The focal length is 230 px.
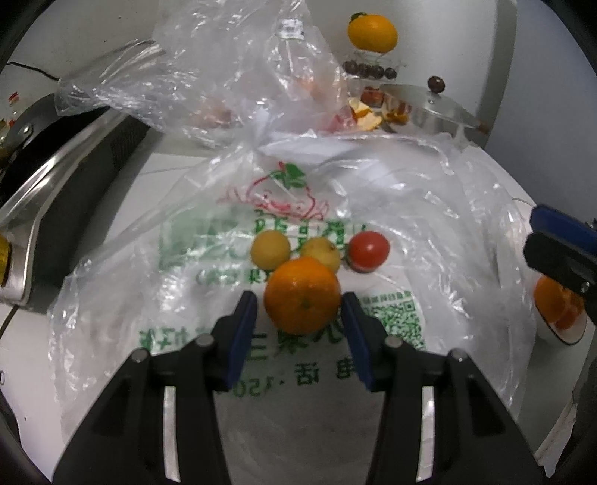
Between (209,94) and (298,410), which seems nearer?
(298,410)

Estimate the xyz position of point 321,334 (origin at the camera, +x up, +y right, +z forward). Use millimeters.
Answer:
(-54, 14, 124)

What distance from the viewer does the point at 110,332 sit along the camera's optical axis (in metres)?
0.105

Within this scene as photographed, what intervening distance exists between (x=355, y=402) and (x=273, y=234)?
11.1cm

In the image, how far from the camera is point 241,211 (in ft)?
0.520

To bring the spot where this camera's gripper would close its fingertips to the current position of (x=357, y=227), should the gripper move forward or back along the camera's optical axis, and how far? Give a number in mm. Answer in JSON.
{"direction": "forward", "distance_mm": 41}

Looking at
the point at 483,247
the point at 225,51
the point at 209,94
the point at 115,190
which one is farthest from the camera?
the point at 115,190

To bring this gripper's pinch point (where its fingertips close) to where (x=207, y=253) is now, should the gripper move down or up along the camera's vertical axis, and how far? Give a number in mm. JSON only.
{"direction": "up", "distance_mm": 26}

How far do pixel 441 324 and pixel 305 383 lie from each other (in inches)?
3.73

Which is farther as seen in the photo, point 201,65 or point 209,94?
point 209,94

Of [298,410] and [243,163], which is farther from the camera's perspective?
[243,163]

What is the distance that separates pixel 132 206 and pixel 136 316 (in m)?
0.131

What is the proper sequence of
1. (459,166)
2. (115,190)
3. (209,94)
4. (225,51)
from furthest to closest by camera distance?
(459,166) → (115,190) → (209,94) → (225,51)

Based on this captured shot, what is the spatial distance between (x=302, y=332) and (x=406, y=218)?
11.4 centimetres

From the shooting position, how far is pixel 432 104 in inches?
9.58

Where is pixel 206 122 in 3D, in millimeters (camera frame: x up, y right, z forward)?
(130, -99, 213)

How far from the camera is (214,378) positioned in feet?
0.208

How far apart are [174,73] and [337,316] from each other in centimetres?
28.4

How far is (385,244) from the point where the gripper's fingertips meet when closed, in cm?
6.6

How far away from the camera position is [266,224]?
0.557ft

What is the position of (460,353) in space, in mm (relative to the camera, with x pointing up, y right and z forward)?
(-42, 61, 61)

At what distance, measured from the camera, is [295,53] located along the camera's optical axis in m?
0.182

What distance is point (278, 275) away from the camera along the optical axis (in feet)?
0.363

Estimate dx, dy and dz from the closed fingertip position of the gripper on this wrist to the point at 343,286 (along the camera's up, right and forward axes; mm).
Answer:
(5, 30, 14)

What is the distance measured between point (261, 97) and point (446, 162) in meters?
0.169

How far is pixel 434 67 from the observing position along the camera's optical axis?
0.416 meters

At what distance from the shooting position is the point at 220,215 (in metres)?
0.155
